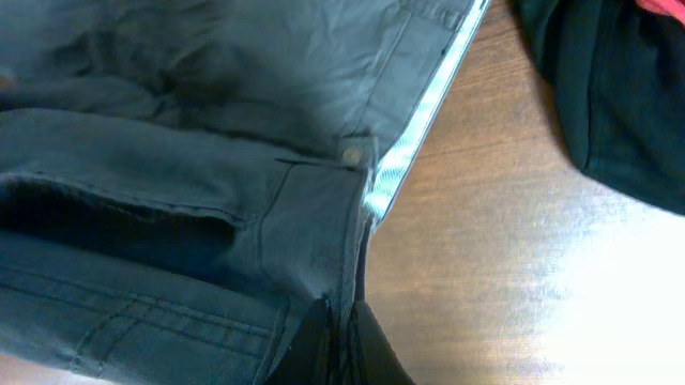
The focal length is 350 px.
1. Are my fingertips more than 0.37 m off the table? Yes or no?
No.
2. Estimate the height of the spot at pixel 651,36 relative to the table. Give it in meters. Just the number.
0.023
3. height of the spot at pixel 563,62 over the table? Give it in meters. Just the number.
0.020
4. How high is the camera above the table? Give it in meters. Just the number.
0.274
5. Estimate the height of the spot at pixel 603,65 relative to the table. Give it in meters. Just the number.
0.020
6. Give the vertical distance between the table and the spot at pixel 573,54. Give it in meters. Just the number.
0.021
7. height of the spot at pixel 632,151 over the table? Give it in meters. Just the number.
0.015
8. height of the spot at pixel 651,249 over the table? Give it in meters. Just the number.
0.000
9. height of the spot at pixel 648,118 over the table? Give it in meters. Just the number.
0.024
